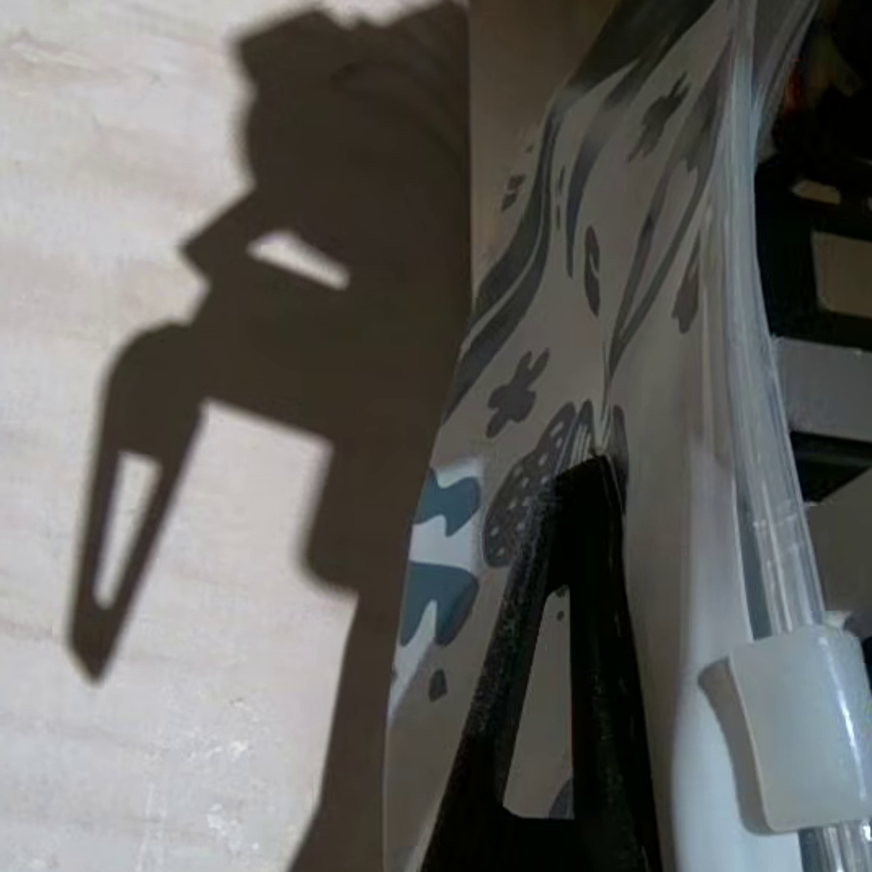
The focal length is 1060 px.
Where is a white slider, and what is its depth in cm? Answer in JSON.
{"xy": [800, 724], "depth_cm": 6.7}
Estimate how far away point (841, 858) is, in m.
0.067
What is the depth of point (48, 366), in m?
0.223
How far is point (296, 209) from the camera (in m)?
0.259
